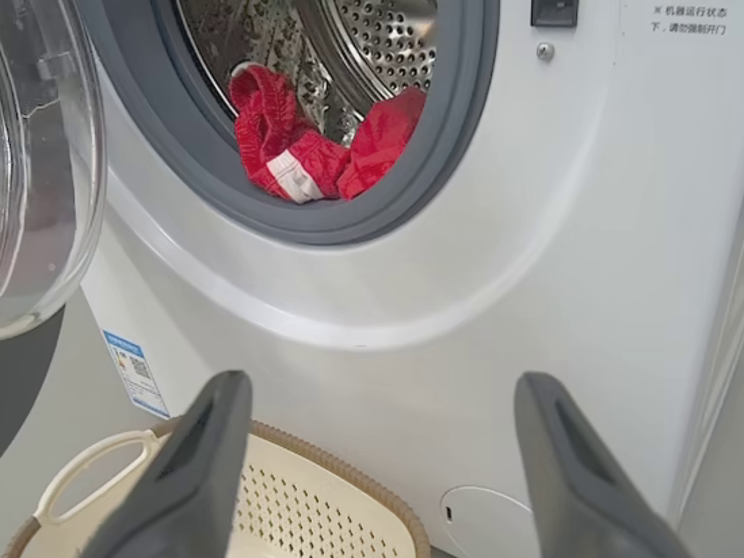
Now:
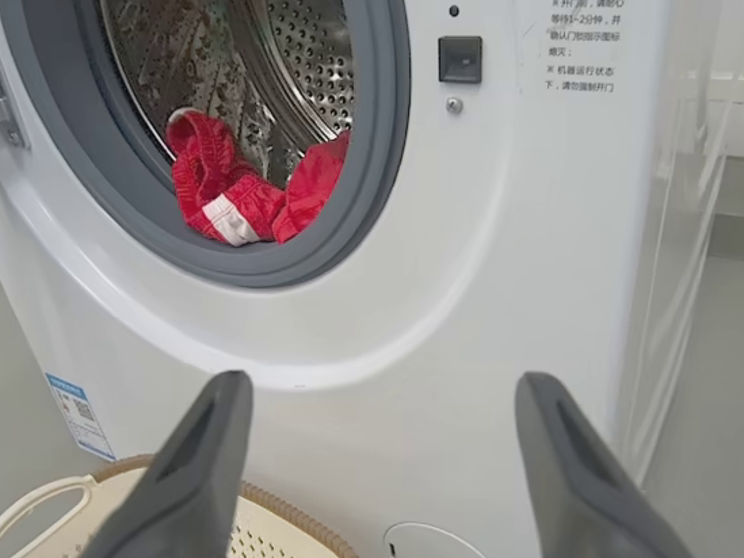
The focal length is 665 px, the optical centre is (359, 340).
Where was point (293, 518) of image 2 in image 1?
[351, 477]
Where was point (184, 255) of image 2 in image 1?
[247, 211]
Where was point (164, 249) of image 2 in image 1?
[227, 205]
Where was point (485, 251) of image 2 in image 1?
[571, 206]
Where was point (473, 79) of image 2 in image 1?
[568, 23]
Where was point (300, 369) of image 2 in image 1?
[360, 329]
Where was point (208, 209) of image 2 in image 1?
[272, 165]
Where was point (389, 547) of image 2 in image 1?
[446, 510]
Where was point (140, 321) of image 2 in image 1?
[200, 278]
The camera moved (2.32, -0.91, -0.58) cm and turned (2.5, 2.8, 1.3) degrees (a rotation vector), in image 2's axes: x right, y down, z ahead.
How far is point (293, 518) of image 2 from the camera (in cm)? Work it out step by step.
In image 1: (351, 477)
Lens distortion: small
Corrected for the turn = (351, 477) rotated by (-2.5, -2.8, -1.3) degrees = (322, 508)
Parallax in x = 322 − 293 = 29 px
Pixels from centre = 322 − 359 = -37 px
Depth = (focal length × move right − pixels from centre × move ahead) ÷ parallax = (665 × 2.32 − (-37) × (-0.58)) ÷ 29 = (1542.8 − 21.46) ÷ 29 = 1521.34 ÷ 29 = 52.5 cm
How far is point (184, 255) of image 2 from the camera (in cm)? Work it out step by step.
In image 1: (247, 211)
Lens distortion: small
Corrected for the turn = (247, 211) rotated by (-2.5, -2.8, -1.3) degrees = (212, 243)
Parallax in x = 212 − 184 = 28 px
Pixels from centre = 212 − 359 = -147 px
Depth = (focal length × move right − pixels from centre × move ahead) ÷ parallax = (665 × 2.32 − (-147) × (-0.58)) ÷ 28 = (1542.8 − 85.26) ÷ 28 = 1457.54 ÷ 28 = 52.1 cm
